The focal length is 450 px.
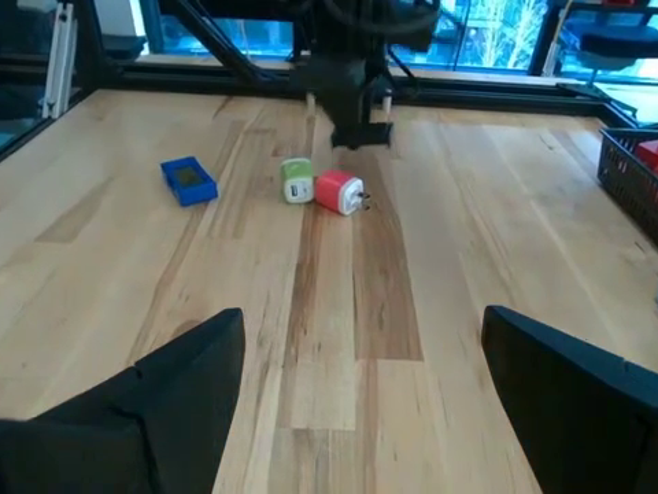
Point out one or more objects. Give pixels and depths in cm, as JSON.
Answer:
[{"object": "red block", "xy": [339, 192], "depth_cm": 38.9}, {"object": "green cube", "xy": [296, 181], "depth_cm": 40.0}]

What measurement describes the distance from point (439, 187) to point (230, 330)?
0.390 m

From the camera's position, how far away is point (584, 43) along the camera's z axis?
251.5 cm

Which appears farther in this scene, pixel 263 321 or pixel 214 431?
pixel 263 321

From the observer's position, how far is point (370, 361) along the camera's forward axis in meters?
0.276

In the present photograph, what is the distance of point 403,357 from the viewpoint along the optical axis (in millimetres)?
280

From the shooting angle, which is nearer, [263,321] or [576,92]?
[263,321]

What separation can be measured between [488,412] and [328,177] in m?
0.234

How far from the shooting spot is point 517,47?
126.55 inches

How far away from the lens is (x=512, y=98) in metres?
0.630

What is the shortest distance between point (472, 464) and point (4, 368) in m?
0.270

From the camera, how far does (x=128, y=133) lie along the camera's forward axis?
515 mm

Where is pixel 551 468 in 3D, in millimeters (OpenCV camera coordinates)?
(41, 41, 80)

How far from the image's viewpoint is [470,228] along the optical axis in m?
0.396

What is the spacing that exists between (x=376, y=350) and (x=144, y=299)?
164mm

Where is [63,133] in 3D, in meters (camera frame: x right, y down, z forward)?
(-0.305, -0.130, 0.506)

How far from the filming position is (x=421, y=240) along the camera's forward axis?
37.7cm

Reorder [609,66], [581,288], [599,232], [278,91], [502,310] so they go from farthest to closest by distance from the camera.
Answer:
[609,66] → [278,91] → [599,232] → [581,288] → [502,310]
